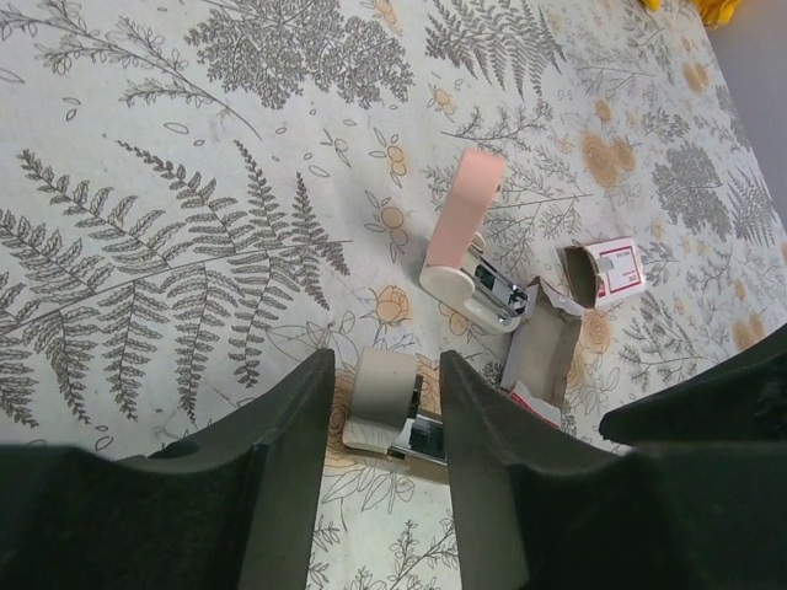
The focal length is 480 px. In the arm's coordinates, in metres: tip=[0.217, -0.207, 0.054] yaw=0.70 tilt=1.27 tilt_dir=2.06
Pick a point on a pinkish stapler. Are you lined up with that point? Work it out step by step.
Pinkish stapler: pixel (458, 275)
Spot straight below the gripper: (364, 367)
Gap right in the image ≈ 0.053 m
Gap up in the image ≈ 0.049 m
Image right, in the arm's axes = (cos(yaw), sin(yaw)) = (cos(0.70), sin(0.70)) = (0.765, 0.644)
Image up, in the arm's axes = (-sin(yaw), cos(yaw)) = (-0.644, 0.765)
Move = gap right · image right + gap up · image up = 0.053 · (0.765, 0.644) + 0.049 · (-0.644, 0.765) = (0.009, 0.072) m
Goal = tip + move = (0.217, -0.207) + (0.009, 0.072) = (0.226, -0.135) m
Distance to move = √(0.009² + 0.072²) = 0.073 m
Lined up (within 0.02 m)? 0.073 ≥ 0.02, so no
